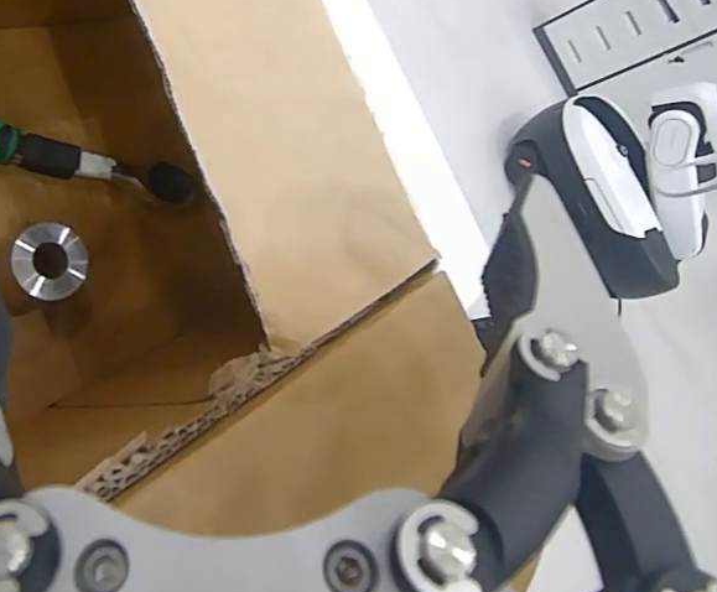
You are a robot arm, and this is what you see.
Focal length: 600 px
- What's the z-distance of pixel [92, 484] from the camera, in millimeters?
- 174 millimeters
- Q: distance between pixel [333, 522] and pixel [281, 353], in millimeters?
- 172 millimeters
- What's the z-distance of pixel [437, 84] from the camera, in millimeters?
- 2140 millimeters
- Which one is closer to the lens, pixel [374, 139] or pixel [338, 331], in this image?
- Pixel [338, 331]
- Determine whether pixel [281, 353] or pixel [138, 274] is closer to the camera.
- Pixel [281, 353]
